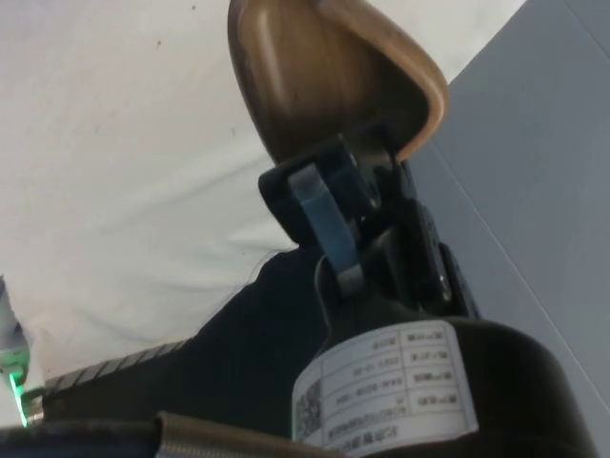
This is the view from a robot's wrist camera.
- Say the depth of the surface at [110, 283].
- 69.3 cm
- Is the gap between the camera and the surface at [590, 244] smaller than 60 cm? Return a boolean.
- false
- depth of the surface at [238, 224]
- 72.8 cm
- What's the distance from my viewpoint to the surface at [486, 216]?
- 130.2 cm
- The surface at [76, 384] is how far from the surface at [222, 23]?
- 81.2 cm
- Tell me the distance from the viewpoint to the surface at [76, 384].
- 101.6 cm
- What is the distance between the camera and the surface at [222, 23]?
- 39.6 cm
- is the surface at [165, 130] closer than 60 cm to the camera
Return a boolean.
- true
